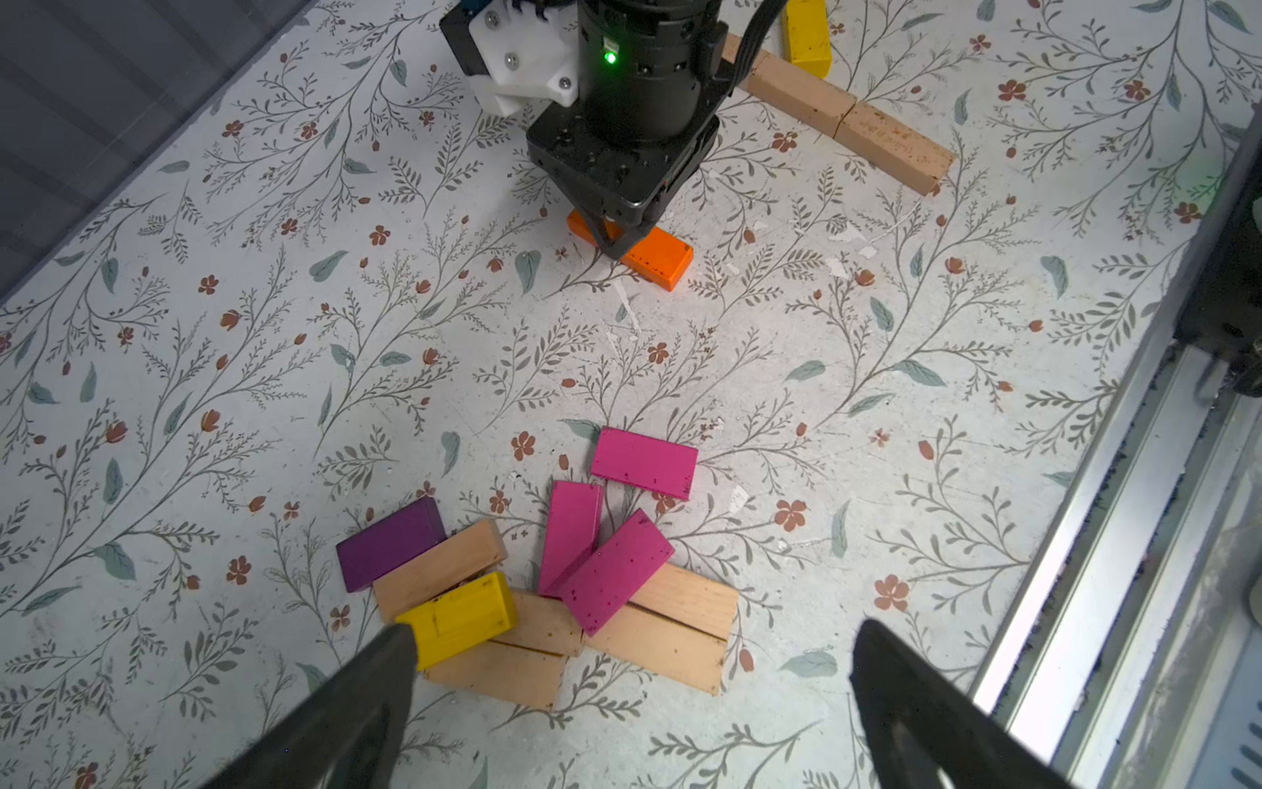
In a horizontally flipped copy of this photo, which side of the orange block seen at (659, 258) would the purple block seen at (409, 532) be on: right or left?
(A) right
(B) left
(A) right
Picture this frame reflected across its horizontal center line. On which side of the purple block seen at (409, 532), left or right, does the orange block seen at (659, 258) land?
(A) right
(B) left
(A) right
